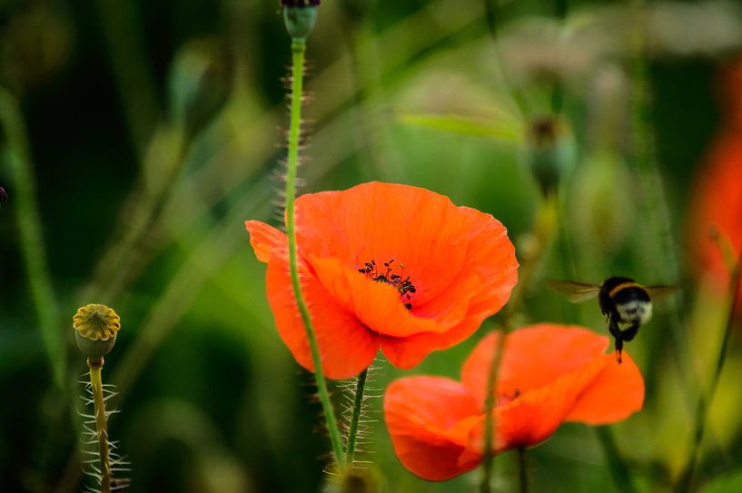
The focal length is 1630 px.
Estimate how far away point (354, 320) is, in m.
0.398
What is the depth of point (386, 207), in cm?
42.0
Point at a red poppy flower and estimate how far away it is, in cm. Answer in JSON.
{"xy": [384, 275], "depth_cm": 42.4}
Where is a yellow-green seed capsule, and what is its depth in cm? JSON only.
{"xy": [550, 152], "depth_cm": 38.9}
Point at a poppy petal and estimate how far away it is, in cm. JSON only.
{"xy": [387, 231], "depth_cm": 42.4}
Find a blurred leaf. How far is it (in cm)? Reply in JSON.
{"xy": [465, 125], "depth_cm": 47.7}
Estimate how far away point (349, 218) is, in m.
0.417
